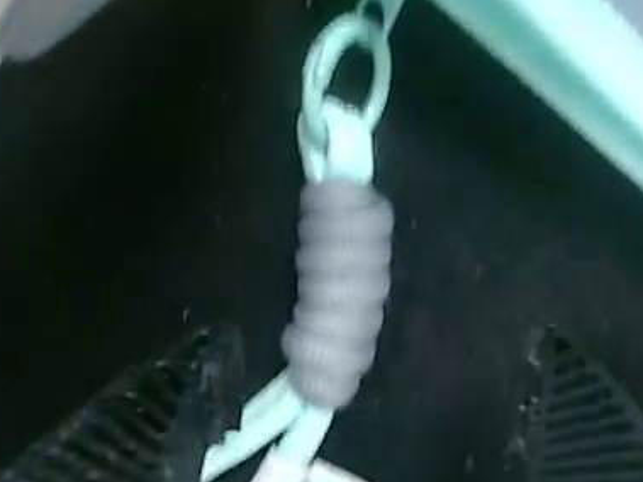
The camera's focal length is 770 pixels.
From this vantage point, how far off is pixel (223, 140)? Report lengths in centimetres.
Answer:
Close to 13.4 centimetres.
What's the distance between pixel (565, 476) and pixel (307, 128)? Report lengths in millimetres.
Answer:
About 70 millimetres apart.
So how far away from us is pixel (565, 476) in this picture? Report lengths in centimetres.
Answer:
The camera is 9.0 centimetres from pixel (565, 476).
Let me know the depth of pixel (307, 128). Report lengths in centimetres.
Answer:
That's 13.3 centimetres.
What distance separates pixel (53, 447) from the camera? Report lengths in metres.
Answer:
Maybe 0.091 metres.
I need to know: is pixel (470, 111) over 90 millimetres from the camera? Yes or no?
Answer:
yes
